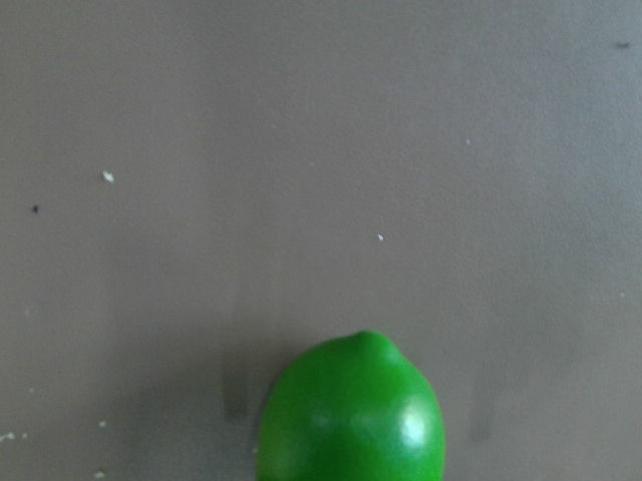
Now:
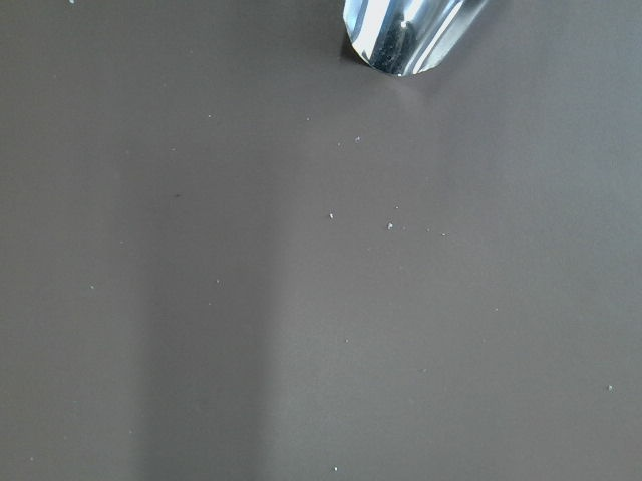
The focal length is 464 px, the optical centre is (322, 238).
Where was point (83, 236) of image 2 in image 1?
[379, 123]
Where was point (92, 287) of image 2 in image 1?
[378, 239]
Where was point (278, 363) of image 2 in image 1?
out of view
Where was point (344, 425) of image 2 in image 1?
out of view
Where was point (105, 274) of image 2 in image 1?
[414, 214]
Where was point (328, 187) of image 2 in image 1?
out of view
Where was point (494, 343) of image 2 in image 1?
out of view
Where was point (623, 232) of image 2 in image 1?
out of view
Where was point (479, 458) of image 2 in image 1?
out of view
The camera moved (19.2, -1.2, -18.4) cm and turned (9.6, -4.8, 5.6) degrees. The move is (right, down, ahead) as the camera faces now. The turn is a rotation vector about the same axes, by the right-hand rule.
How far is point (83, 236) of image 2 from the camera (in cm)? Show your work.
Match in image 1: (379, 123)
Lens distortion: small
With the camera's turn undone = (379, 123) rotated by (-9.6, 4.8, -5.6) degrees = (409, 195)
Disparity in x = 409 − 83 = 326 px
Pixels from centre = 409 − 322 = 87 px
Depth = (focal length × move right − pixels from centre × move ahead) / disparity = (464 × 19.2 − 87 × (-18.4)) / 326 = (8908.8 − (-1600.8)) / 326 = 10509.6 / 326 = 32.2 cm
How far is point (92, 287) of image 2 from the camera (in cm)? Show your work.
Match in image 1: (378, 239)
Lens distortion: small
With the camera's turn undone = (378, 239) rotated by (-9.6, 4.8, -5.6) degrees = (423, 310)
Disparity in x = 423 − 92 = 331 px
Pixels from centre = 423 − 322 = 101 px
Depth = (focal length × move right − pixels from centre × move ahead) / disparity = (464 × 19.2 − 101 × (-18.4)) / 331 = (8908.8 − (-1858.4)) / 331 = 10767.2 / 331 = 32.5 cm
